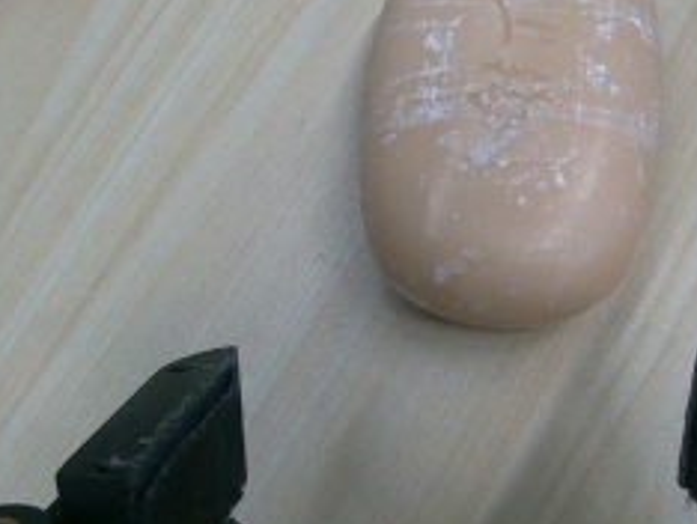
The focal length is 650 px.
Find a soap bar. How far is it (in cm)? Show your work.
Pixel: (516, 78)
Edges: (361, 159), (653, 159)
Size in pixels = 653 - 361 = 292 px
Physical size ~ 5.4 cm
Depth = focal length * physical size / size in pixels = 650 * 5.4 / 292 = 12.0 cm
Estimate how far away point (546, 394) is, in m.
0.131
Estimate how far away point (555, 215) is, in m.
0.112
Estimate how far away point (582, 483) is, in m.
0.127
